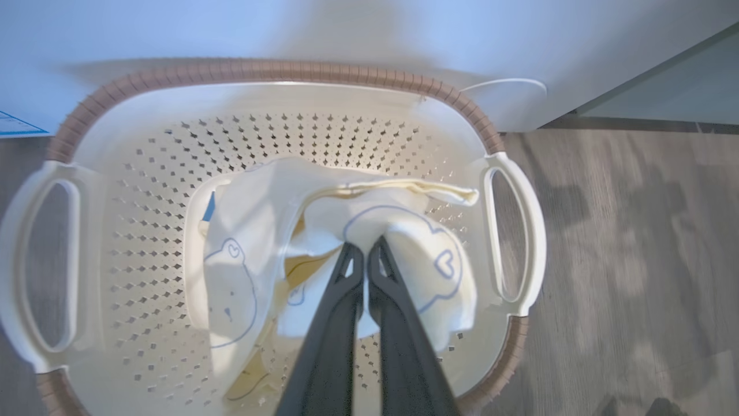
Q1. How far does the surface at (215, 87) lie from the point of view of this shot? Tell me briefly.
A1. I'd say 7.3 in.

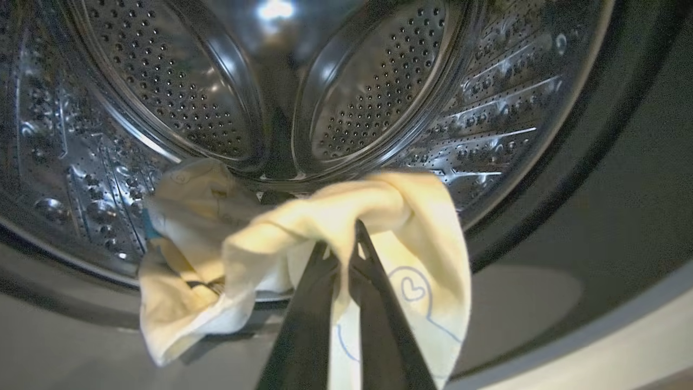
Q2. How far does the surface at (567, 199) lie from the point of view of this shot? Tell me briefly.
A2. I'd say 4.9 in.

